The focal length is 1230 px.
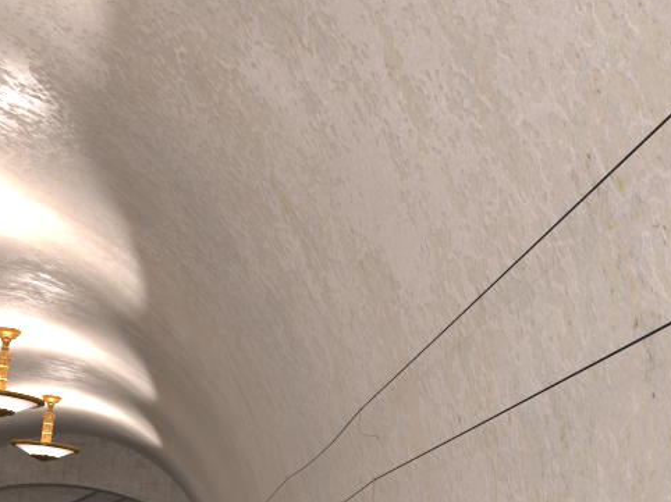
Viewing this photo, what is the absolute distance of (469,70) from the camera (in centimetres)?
233

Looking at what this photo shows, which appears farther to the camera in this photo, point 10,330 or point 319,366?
point 10,330

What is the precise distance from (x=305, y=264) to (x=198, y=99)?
27.9 inches

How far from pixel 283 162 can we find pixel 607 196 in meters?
2.15

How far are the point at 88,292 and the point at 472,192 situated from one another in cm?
788

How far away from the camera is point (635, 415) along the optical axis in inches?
76.4

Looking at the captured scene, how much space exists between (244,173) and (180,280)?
2814 millimetres

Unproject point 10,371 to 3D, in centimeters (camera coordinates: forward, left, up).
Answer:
(1556, 419, -155)

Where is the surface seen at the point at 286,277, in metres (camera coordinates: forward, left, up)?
(4.82, 0.19, -0.10)

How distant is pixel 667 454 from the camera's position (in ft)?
5.99

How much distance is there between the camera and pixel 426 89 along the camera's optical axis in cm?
258

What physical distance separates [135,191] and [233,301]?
2.52ft

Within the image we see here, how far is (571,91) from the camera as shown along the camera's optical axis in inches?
76.8

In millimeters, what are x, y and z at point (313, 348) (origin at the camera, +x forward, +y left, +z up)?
(4863, 85, -384)

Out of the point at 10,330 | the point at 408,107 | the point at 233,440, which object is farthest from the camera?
the point at 10,330

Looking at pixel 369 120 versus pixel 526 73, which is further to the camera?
pixel 369 120

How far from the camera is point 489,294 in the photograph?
2589 millimetres

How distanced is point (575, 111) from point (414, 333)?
1401 mm

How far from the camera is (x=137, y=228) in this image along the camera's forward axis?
708 centimetres

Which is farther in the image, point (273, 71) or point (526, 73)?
point (273, 71)

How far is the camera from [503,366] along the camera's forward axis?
2.58 meters

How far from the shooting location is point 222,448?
10983 millimetres

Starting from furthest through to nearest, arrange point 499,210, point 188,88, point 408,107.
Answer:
point 188,88, point 408,107, point 499,210
